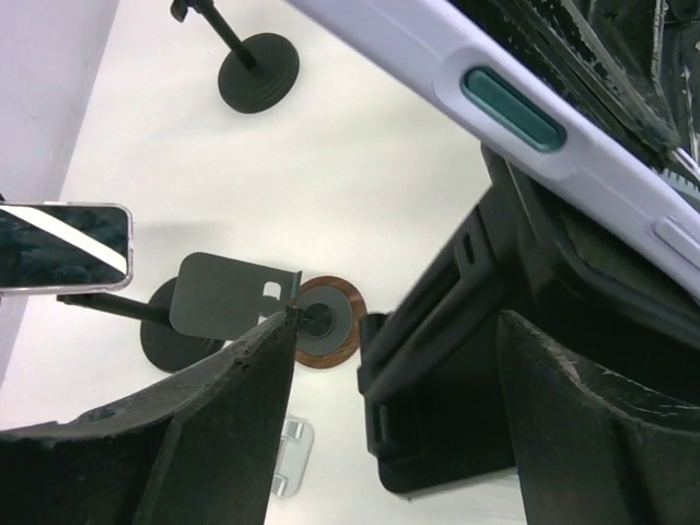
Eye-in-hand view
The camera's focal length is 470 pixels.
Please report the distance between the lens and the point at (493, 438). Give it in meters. Around 0.144m
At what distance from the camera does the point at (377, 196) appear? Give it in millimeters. Around 504mm
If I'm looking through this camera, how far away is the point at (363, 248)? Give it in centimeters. Around 49.3cm
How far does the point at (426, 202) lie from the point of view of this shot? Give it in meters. Around 0.479m
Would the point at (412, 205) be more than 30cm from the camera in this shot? Yes
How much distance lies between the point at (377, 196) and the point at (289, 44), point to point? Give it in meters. Around 0.256m
